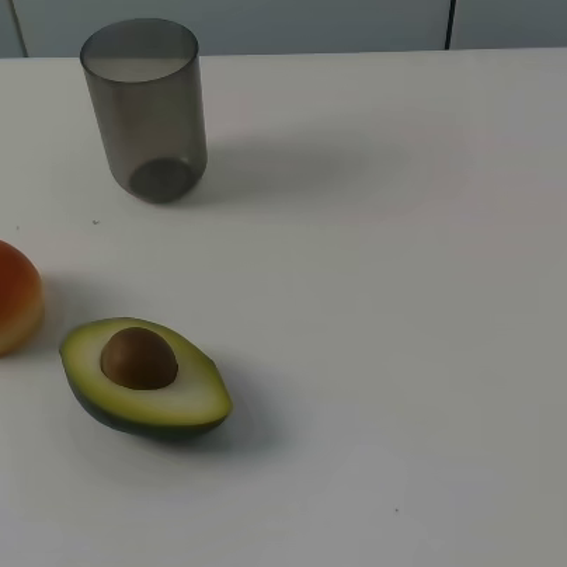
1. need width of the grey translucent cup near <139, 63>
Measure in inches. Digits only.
2.5
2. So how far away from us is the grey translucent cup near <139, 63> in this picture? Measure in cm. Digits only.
54.5
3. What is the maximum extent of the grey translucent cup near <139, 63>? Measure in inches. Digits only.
4.5
